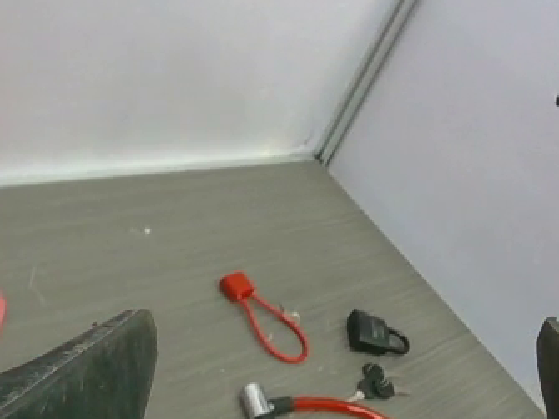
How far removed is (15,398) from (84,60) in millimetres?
762

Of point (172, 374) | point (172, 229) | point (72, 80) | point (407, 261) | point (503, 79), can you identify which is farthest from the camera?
point (407, 261)

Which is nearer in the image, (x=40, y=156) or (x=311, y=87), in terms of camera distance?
(x=40, y=156)

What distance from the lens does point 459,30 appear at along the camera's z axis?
38.82 inches

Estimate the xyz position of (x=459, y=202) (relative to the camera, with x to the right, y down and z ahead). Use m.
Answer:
(0.286, -0.011, 1.013)

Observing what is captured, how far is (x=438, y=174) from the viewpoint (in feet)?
3.406

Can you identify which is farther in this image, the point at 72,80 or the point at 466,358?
the point at 466,358

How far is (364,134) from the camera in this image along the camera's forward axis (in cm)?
114.7

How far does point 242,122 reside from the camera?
1.037m

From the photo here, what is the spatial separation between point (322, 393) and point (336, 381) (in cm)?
2.9

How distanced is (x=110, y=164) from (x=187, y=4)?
24.1 centimetres

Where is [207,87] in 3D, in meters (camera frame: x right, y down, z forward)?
(-0.097, -0.169, 0.946)

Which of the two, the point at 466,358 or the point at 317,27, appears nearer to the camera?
the point at 466,358

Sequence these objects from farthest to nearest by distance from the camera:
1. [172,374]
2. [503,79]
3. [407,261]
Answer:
1. [407,261]
2. [503,79]
3. [172,374]

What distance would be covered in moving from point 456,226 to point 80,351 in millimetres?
960

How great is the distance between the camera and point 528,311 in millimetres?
941

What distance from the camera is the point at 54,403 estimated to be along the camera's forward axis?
10.0cm

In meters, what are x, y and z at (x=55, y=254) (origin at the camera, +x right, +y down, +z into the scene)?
(-0.250, 0.052, 0.770)

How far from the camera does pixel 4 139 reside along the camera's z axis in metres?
0.815

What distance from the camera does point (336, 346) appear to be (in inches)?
32.56

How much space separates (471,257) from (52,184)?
61.3 centimetres

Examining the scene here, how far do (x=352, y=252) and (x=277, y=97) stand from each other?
0.891 ft

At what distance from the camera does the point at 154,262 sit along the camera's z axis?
820 millimetres
